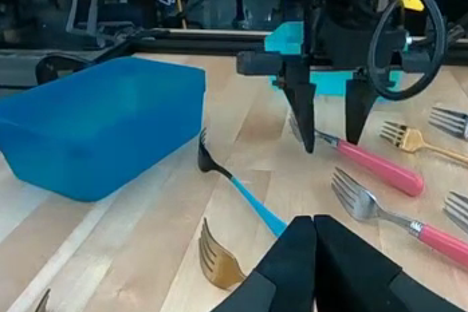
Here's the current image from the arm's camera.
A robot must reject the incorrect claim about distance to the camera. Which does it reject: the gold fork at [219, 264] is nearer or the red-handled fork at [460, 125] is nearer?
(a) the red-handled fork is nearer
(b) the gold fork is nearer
a
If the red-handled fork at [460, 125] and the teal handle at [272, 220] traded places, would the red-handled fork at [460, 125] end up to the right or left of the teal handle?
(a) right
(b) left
b
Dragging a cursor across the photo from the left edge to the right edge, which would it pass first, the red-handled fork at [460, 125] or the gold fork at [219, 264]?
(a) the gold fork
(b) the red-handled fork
a
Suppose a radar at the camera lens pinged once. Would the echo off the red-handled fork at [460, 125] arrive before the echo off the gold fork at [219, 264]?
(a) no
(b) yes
a
